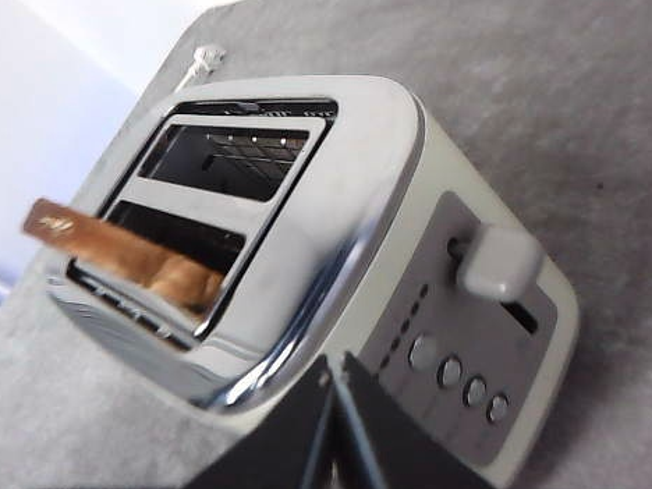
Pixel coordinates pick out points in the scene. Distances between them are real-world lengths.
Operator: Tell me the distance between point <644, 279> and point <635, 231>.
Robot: 3.1cm
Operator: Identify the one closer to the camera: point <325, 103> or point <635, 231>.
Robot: point <325, 103>
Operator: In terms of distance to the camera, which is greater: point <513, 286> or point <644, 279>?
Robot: point <644, 279>
